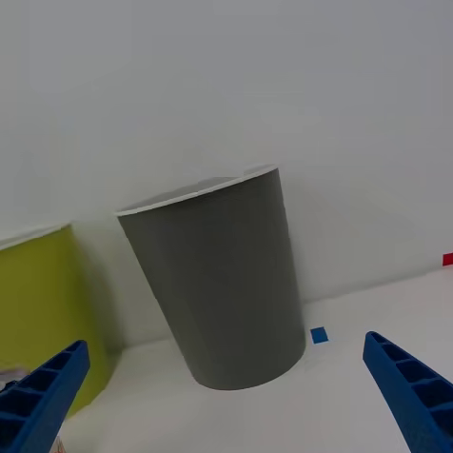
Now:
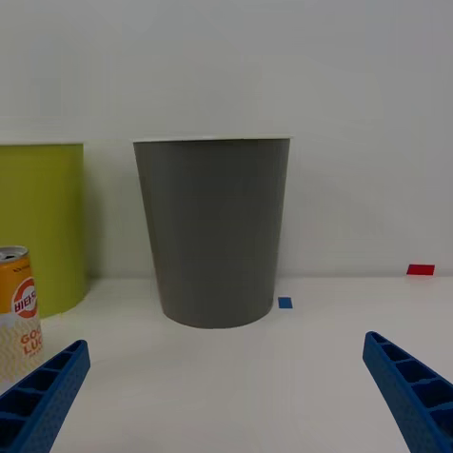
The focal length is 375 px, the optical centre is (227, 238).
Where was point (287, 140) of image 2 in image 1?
[276, 171]
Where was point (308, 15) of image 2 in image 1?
[265, 31]
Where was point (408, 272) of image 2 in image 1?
[443, 263]
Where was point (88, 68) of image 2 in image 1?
[58, 145]
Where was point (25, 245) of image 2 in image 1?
[34, 345]
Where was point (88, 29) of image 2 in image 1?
[49, 107]
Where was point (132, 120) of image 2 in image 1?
[115, 184]
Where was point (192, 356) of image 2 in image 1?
[232, 429]
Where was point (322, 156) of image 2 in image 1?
[318, 169]
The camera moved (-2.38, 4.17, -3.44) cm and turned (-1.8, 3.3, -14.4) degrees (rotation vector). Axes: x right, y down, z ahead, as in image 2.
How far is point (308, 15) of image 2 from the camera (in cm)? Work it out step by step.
Same point in image 1: (265, 31)
Lens distortion: small
Corrected for the turn = (265, 31) rotated by (1.8, -3.3, 14.4) degrees = (296, 31)
Parallax in y = 31 - 15 = 16 px
Pixels from centre = 31 - 238 = -207 px
Depth = (focal length * move down - pixels from centre * move ahead) / parallax = (375 * 4.17 - (-207) * (-3.44)) / 16 = (1563.75 - 712.08) / 16 = 851.67 / 16 = 53.2 cm
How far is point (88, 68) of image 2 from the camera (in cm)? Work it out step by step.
Same point in image 1: (58, 145)
Lens distortion: small
Corrected for the turn = (58, 145) rotated by (1.8, -3.3, 14.4) degrees = (61, 86)
Parallax in x = 61 - 88 = -27 px
Pixels from centre = 61 - 227 = -166 px
Depth = (focal length * move right - pixels from centre * move ahead) / parallax = (375 * (-2.38) - (-166) * (-3.44)) / (-27) = (-892.5 - 571.04) / (-27) = -1463.54 / (-27) = 54.2 cm
